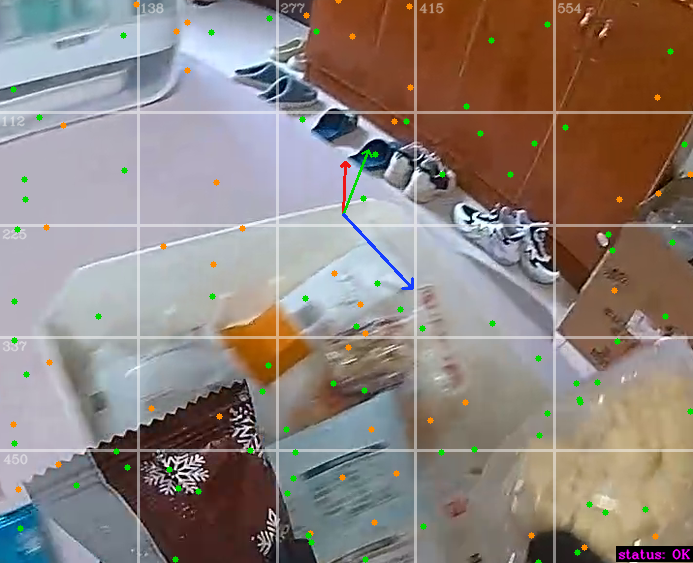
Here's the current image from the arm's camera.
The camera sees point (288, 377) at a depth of 37.6 centimetres.
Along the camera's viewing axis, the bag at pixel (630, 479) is 12.1 centimetres out.
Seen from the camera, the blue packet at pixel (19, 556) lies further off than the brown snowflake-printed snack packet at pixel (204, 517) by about 13.7 centimetres.
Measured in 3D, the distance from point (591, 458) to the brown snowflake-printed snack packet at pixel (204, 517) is 8.4 centimetres.
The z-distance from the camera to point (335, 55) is 217.6 centimetres.
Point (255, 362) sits 37.2 centimetres from the camera.
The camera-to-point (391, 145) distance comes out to 199.0 centimetres.
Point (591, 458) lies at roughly 12.0 centimetres from the camera.
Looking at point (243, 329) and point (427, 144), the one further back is point (427, 144).
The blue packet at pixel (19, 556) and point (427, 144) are 195.7 centimetres apart.
